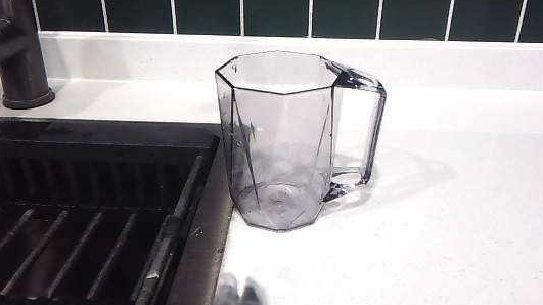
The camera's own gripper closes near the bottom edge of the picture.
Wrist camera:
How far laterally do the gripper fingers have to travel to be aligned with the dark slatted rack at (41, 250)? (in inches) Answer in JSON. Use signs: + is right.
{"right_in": -7.6}
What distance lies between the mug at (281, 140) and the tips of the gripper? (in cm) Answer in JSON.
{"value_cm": 17.7}
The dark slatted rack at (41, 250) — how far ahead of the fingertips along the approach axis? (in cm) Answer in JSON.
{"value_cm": 20.1}
